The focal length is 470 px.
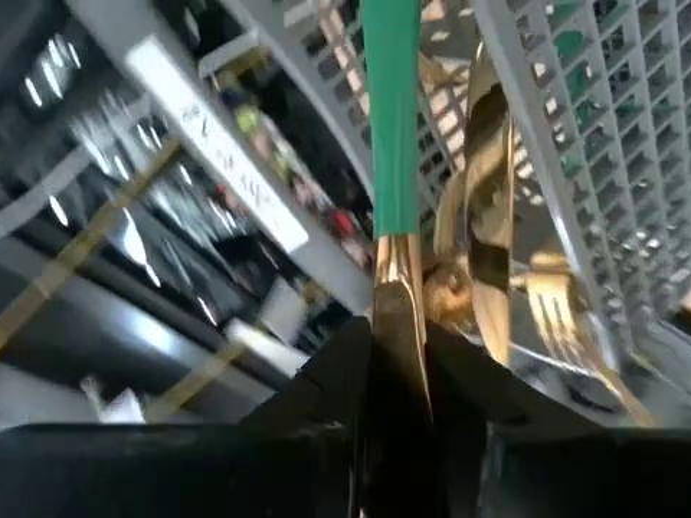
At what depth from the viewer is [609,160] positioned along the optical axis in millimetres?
174

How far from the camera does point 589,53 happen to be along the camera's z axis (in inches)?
5.77

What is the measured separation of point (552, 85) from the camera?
146mm

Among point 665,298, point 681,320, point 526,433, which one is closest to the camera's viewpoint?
point 526,433

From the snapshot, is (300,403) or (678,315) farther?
(678,315)

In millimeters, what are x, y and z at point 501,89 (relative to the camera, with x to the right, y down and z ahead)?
(46, -50, 138)

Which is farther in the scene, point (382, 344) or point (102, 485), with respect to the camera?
point (382, 344)

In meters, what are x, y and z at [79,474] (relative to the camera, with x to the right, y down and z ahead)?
(-0.020, 0.016, 0.035)

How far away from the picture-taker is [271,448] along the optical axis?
0.035 m

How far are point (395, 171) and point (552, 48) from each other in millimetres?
86

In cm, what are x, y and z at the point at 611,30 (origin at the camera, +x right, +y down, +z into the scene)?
(8.6, -7.4, 15.0)

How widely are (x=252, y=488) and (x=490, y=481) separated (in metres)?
0.038

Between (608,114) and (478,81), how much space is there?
0.058m

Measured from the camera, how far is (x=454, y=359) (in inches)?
3.27

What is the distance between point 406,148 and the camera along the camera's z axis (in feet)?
0.297

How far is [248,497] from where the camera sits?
1.37 inches

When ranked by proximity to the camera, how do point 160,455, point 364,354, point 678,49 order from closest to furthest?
point 160,455, point 364,354, point 678,49

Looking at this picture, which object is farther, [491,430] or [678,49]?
[678,49]

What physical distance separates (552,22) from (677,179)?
0.318 feet

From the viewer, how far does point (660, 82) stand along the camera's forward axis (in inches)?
6.60

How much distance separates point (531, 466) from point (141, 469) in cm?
3.9

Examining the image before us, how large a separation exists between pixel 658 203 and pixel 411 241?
15.4cm

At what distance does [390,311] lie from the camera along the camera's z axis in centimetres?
8.7
